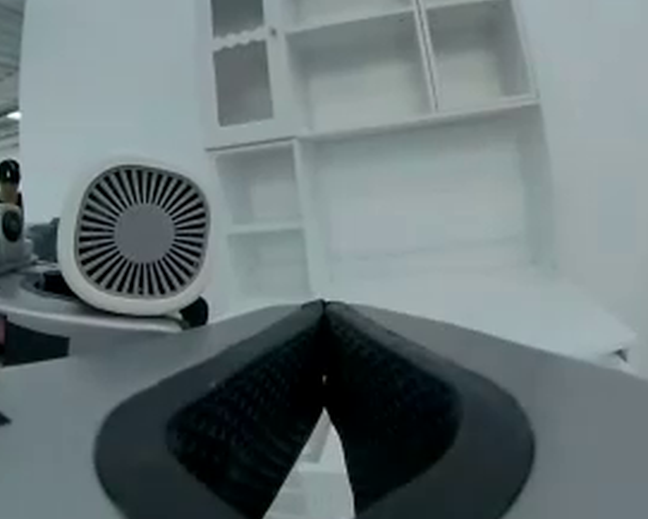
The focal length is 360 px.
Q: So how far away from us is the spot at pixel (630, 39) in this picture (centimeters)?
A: approx. 88.0 cm
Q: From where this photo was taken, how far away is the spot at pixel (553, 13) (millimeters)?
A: approx. 909 mm
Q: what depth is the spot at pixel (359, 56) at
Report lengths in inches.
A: approx. 43.1 in
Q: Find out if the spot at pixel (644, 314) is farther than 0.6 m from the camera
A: yes
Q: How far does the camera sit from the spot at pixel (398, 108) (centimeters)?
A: approx. 112.0 cm
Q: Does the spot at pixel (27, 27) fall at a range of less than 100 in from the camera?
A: yes
